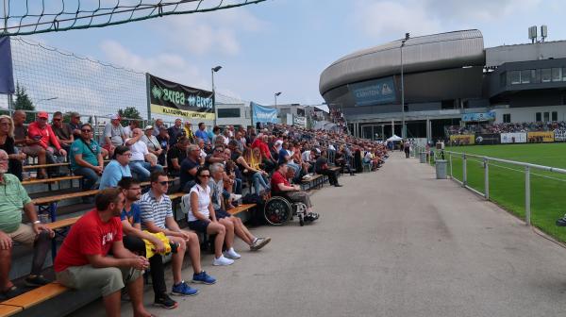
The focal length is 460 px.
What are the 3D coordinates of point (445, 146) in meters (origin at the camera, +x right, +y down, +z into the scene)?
(21.41, -1.55, 61.09)

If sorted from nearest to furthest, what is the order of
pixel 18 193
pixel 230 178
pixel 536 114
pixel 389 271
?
pixel 18 193
pixel 389 271
pixel 230 178
pixel 536 114

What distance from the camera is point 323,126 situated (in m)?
53.3

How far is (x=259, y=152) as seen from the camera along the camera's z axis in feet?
46.3

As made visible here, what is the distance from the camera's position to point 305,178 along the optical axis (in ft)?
50.8

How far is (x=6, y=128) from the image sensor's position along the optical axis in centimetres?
677

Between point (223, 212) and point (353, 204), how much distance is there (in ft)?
19.5

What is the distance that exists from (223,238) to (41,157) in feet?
14.6

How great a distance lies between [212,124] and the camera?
17344 mm

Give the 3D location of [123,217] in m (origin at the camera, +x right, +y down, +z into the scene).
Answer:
(-1.81, 0.67, 5.26)

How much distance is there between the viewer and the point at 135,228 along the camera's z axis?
17.0 feet

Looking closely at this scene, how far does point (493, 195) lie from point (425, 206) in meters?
2.81

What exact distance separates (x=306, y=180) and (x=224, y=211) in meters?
7.90

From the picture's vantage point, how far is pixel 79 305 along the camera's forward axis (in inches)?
194

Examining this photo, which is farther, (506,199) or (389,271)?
(506,199)

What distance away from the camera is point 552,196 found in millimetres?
12250

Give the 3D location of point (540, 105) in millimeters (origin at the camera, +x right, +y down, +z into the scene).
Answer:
(41936, -8695, 75750)

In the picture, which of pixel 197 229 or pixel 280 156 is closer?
pixel 197 229

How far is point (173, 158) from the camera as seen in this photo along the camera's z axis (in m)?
10.5

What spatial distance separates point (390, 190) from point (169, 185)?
26.7ft

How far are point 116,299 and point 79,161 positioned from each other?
176 inches

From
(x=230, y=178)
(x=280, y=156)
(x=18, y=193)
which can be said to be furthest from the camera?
(x=280, y=156)
